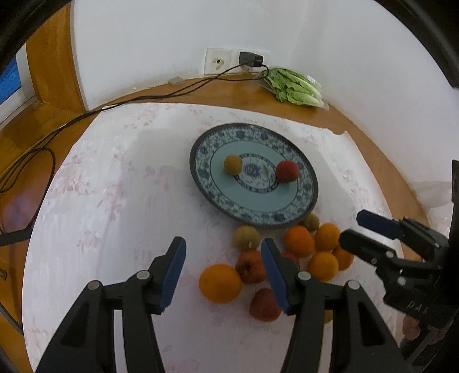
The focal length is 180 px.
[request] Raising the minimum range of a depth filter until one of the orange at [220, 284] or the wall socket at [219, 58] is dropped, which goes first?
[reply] The orange
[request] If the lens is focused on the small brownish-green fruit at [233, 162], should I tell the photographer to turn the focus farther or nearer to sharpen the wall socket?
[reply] Farther
